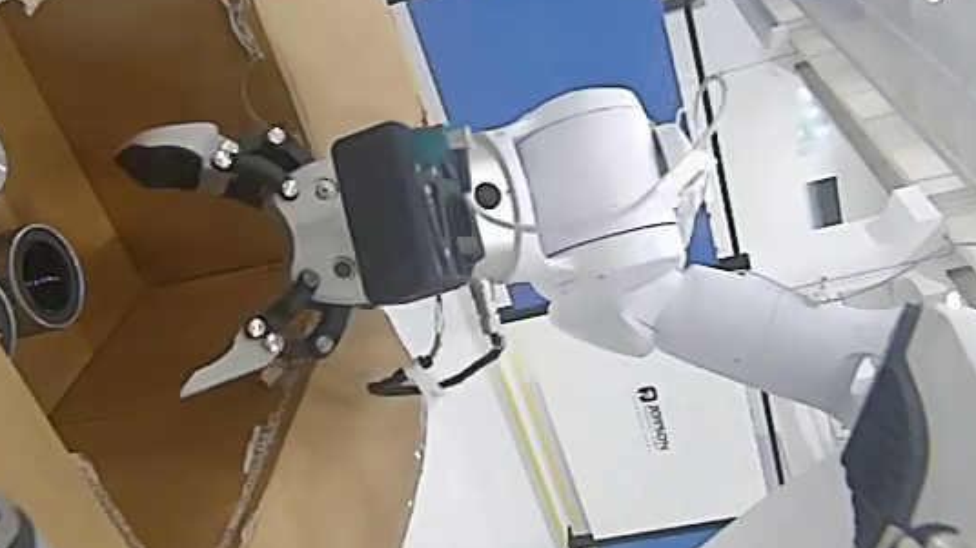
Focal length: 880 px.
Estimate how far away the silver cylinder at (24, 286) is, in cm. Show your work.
Actual size ≈ 4.5 cm
Opposite edges: (8, 234), (37, 329)
Apparent size = sqrt((37 - 8)^2 + (329 - 234)^2) = 99 px
Depth = focal length * actual size / apparent size = 880 * 4.5 / 99 = 40.0 cm
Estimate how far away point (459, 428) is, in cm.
332.9
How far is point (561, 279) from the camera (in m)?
0.46
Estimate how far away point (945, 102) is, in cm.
659.5
